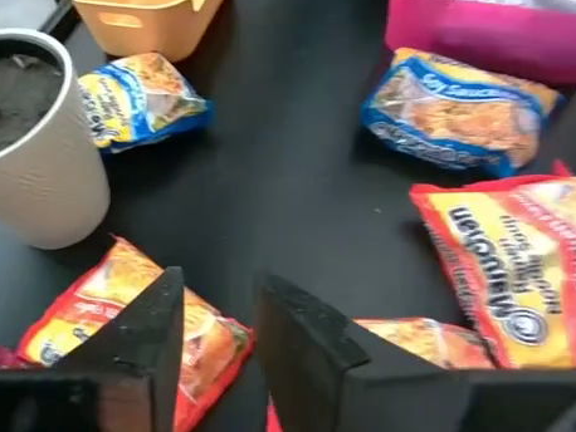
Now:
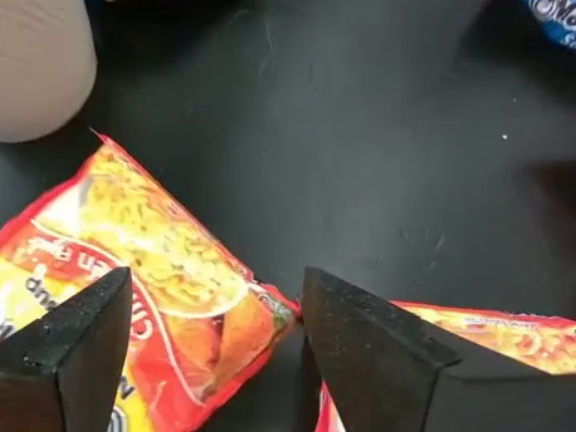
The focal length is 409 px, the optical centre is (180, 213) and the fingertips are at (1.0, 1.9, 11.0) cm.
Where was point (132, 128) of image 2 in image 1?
[135, 231]
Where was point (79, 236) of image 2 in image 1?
[107, 298]
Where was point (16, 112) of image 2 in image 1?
[61, 227]
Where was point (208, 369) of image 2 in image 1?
[194, 373]
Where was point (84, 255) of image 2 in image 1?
[110, 309]
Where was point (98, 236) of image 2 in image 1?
[119, 296]
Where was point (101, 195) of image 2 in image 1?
[119, 271]
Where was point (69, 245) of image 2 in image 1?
[101, 304]
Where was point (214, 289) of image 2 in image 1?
[192, 320]
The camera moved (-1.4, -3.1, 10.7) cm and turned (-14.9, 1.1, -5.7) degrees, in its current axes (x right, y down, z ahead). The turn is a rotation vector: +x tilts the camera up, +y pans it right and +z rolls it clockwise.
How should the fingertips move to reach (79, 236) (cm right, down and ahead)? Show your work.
Match in image 1: (107, 298)
Lens distortion: small
With the camera's turn undone = (107, 298) rotated by (14.9, -1.1, 5.7) degrees = (97, 183)
Disparity in y = 183 - 236 = -53 px
Pixels from centre = 183 - 213 = -30 px
Depth = (focal length * move down - pixels from centre * move ahead) / disparity = (409 * (-3.1) - (-30) * 10.7) / (-53) = (-1267.9 - (-321)) / (-53) = -946.9 / (-53) = 17.9 cm
Right of the camera = (x - centre x) * depth / focal length = (79 - 180) * 17.9 / 409 = -4.4 cm
Down from the camera = (y - centre y) * depth / focal length = (236 - 213) * 17.9 / 409 = 1.0 cm
Offset = (right, down, depth) - fingertips = (-4.4, 1.0, 17.9) - (1.0, 1.9, 11.0) = (-5.4, -0.9, 6.9) cm
Between the fingers? no
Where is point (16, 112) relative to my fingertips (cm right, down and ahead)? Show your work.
Match in image 1: (61, 227)
Lens distortion: small
With the camera's turn undone = (61, 227) rotated by (14.9, -1.1, 5.7) degrees = (53, 106)
Disparity in x = 53 - 16 = 37 px
Pixels from centre = 53 - 180 = -127 px
Depth = (focal length * move right - pixels from centre * move ahead) / disparity = (409 * (-1.4) - (-127) * 10.7) / 37 = (-572.6 - (-1358.9)) / 37 = 786.3 / 37 = 21.3 cm
Right of the camera = (x - centre x) * depth / focal length = (16 - 180) * 21.3 / 409 = -8.5 cm
Down from the camera = (y - centre y) * depth / focal length = (112 - 213) * 21.3 / 409 = -5.3 cm
Offset = (right, down, depth) - fingertips = (-8.5, -5.3, 21.3) - (1.0, 1.9, 11.0) = (-9.5, -7.2, 10.3) cm
Between the fingers? no
